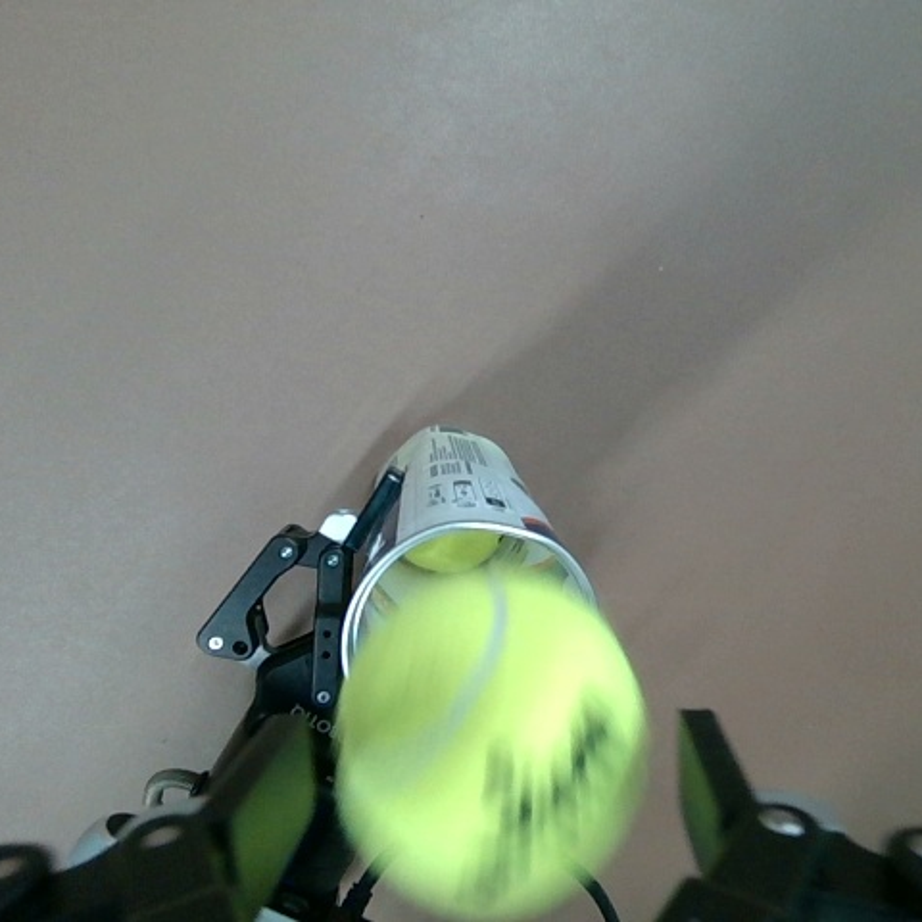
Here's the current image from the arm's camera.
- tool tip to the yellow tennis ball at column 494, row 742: 0.9 centimetres
